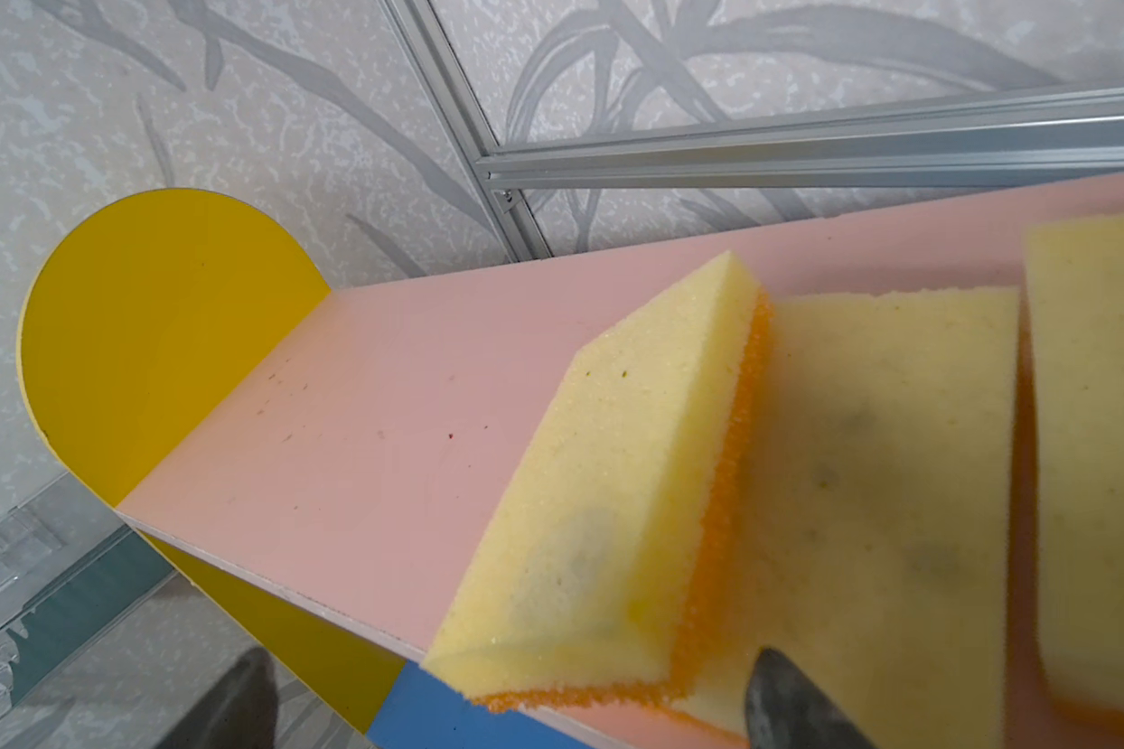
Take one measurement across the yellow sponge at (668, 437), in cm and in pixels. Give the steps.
Physical size ≈ 12.0 cm
Edge pixels: (540, 704), (748, 272)
Size in the image = √((748 − 540)² + (704 − 272)²) = 479 px
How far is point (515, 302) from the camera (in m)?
0.322
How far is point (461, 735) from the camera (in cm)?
45.0
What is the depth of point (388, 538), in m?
0.229
